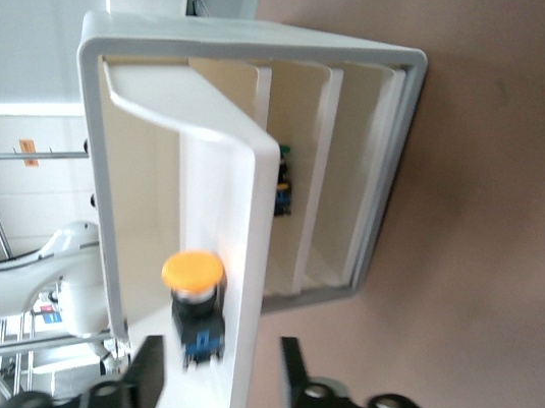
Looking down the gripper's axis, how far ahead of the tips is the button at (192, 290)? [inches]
3.3 in
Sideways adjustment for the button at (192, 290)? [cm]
2.3 cm to the left
